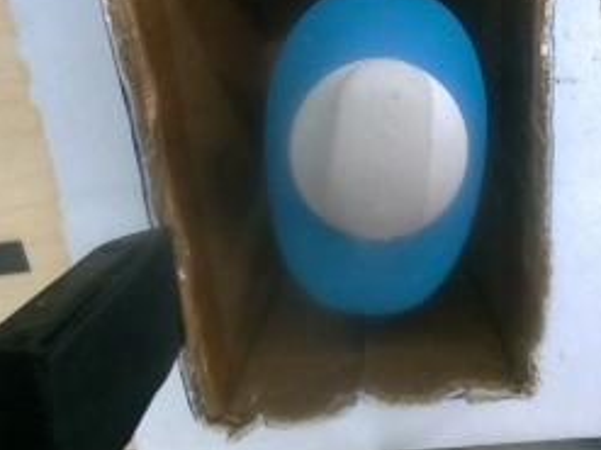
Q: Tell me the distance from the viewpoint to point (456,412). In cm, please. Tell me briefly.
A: Approximately 31.9 cm.
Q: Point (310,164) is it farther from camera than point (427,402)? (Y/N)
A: N
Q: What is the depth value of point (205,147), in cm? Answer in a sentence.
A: It's 16.9 cm away.
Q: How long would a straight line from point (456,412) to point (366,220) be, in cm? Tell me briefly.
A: Just about 26.4 cm.
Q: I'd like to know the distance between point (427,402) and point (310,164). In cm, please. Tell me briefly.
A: About 7.8 cm apart.
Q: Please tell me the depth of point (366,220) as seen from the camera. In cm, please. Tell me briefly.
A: About 9.8 cm from the camera.
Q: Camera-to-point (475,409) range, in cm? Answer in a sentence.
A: I'd estimate 31.6 cm.
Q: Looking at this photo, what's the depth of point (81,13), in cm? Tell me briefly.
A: Close to 29.7 cm.
